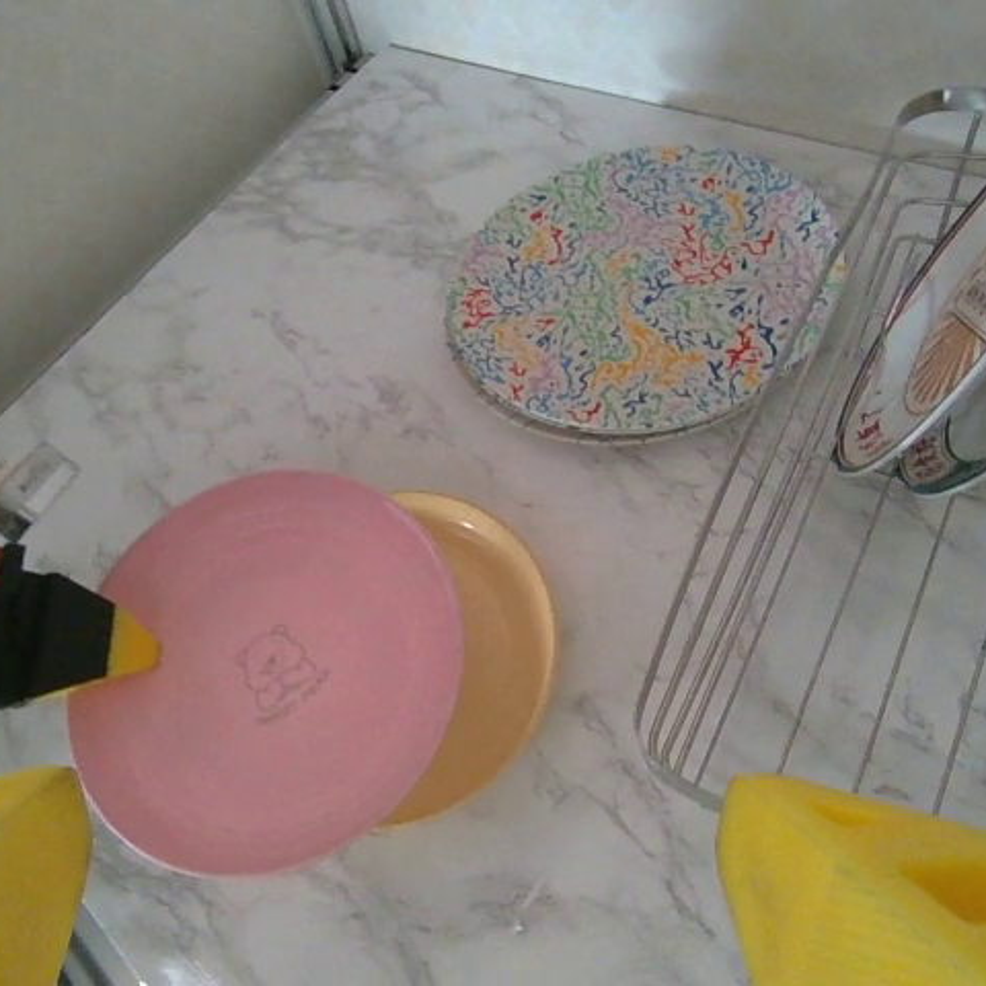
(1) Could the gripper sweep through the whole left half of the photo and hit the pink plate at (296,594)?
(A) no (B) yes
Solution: (B) yes
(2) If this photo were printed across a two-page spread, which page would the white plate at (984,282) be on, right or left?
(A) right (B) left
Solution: (A) right
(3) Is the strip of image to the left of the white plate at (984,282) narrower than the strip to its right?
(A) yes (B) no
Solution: (B) no
